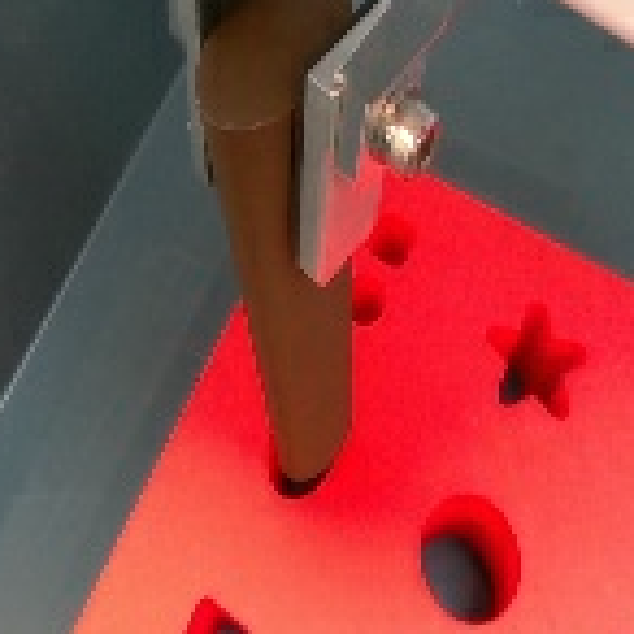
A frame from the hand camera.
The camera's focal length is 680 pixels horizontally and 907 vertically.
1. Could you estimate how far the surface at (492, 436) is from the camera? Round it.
The camera is separated from the surface at (492, 436) by 0.27 metres.
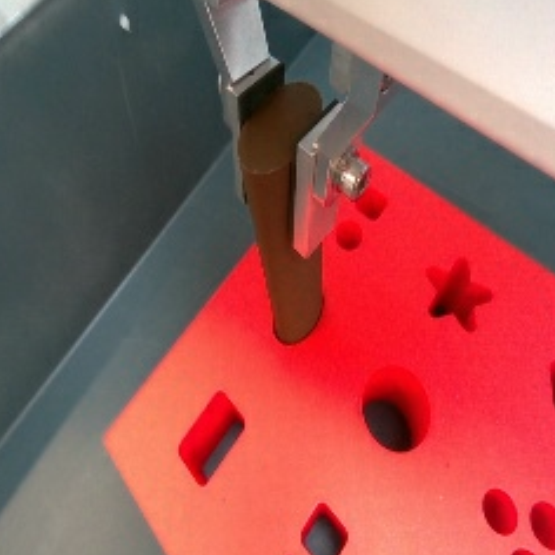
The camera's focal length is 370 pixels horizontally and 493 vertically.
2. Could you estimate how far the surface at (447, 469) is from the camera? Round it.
The camera is separated from the surface at (447, 469) by 0.18 metres.
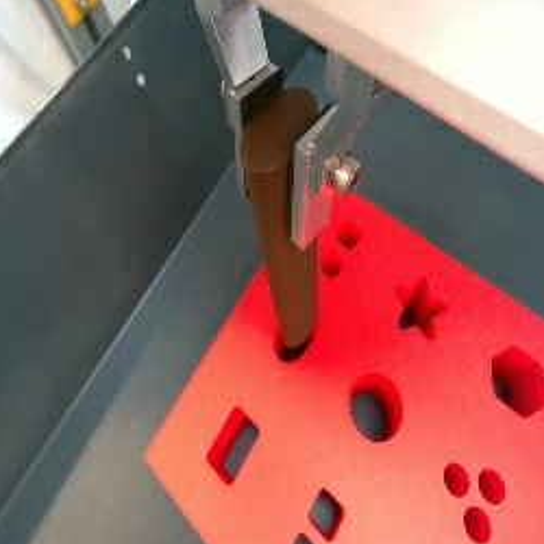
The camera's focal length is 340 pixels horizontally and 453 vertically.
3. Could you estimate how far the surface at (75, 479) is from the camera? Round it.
The camera is separated from the surface at (75, 479) by 0.29 metres.
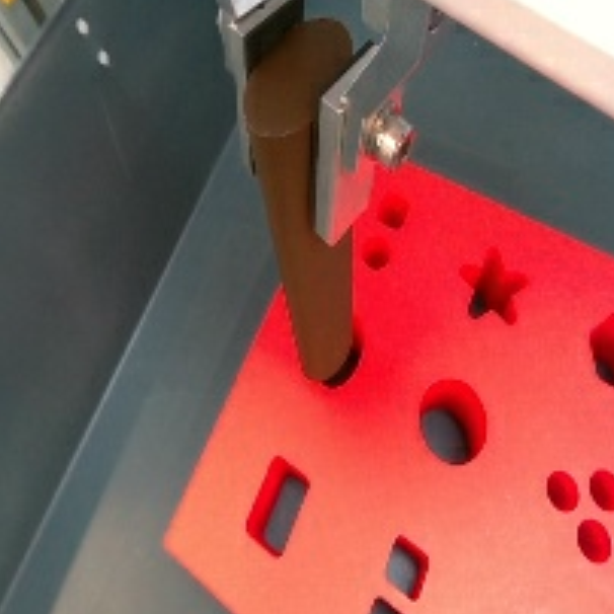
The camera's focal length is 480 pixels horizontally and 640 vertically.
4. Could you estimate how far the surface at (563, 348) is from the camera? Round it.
The camera is separated from the surface at (563, 348) by 0.27 metres.
